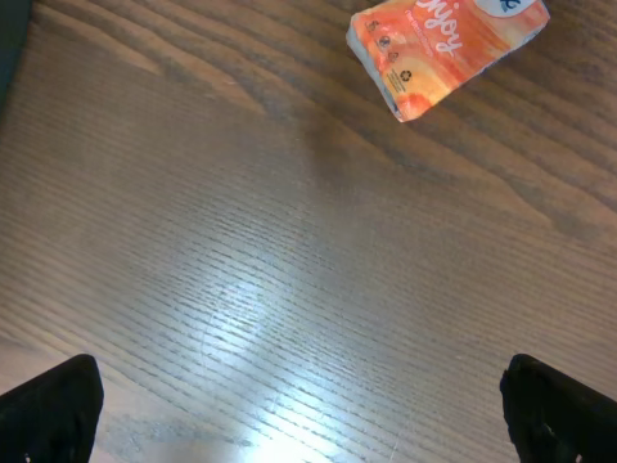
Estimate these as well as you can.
Distance of the orange Kleenex tissue pack from the lens? Reply in plain English. Somewhere near 17.8 centimeters.
What lateral and vertical jog brings the TCP onto the line toward the orange Kleenex tissue pack? Reply in plain English. You'd go 5.5 centimeters to the right and 6.6 centimeters up.
